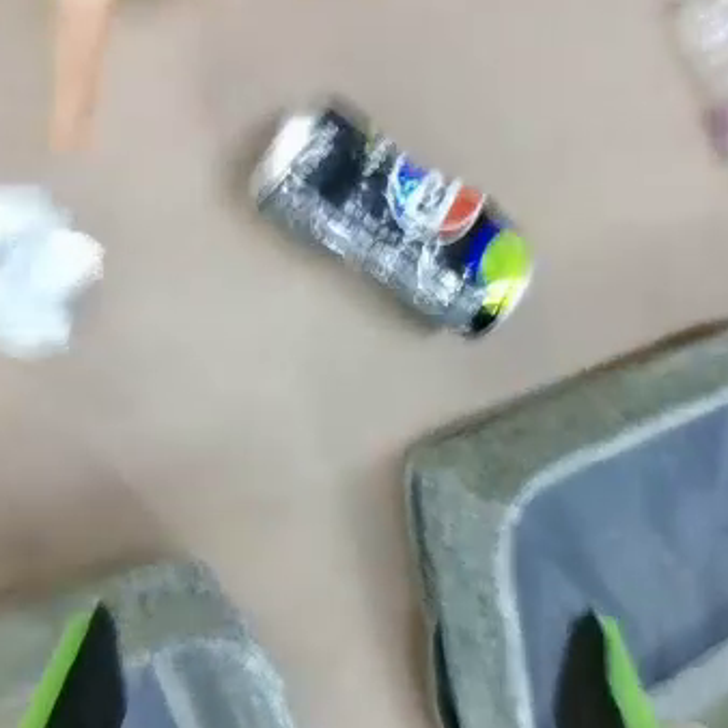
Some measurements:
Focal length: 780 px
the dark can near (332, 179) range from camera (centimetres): 27.3
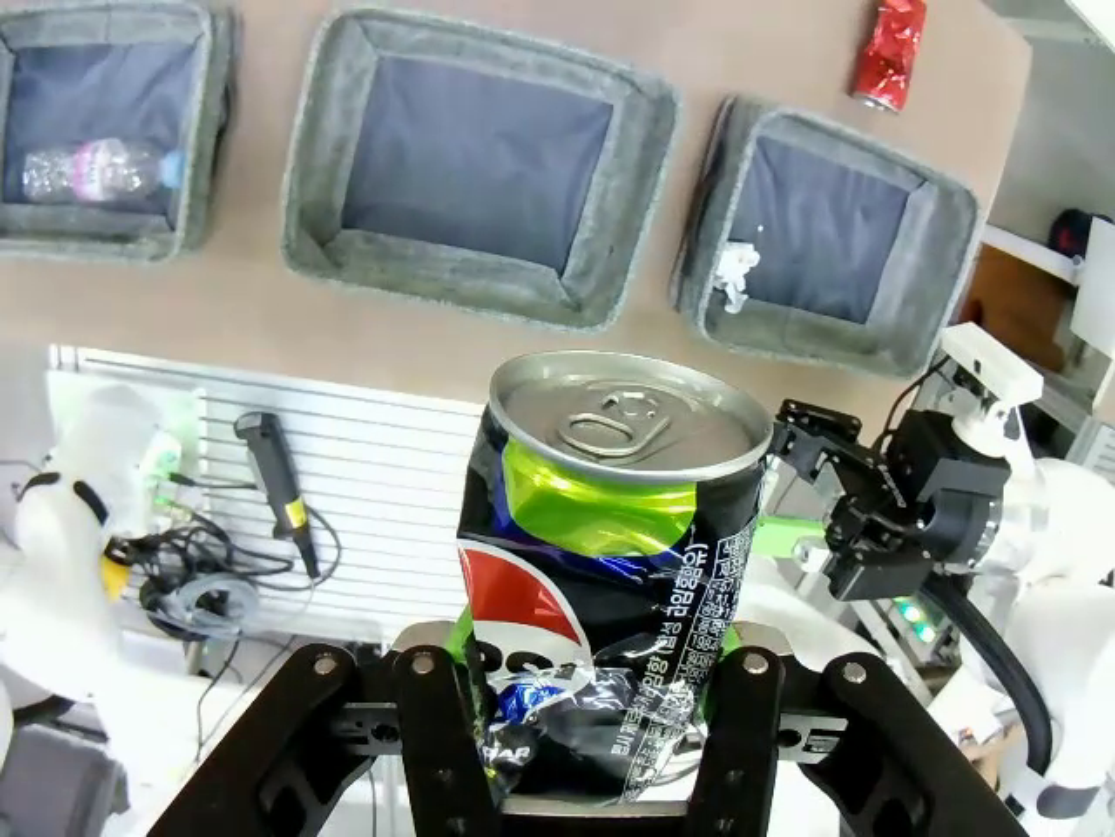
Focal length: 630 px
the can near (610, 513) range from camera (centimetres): 9.7
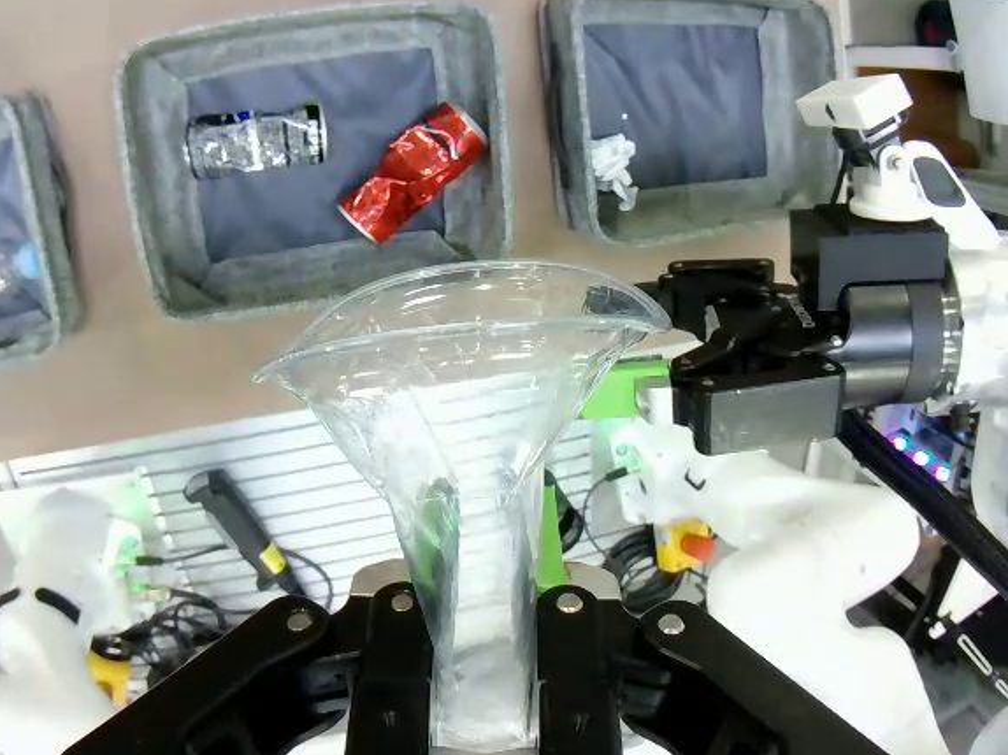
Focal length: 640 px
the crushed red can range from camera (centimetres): 48.4
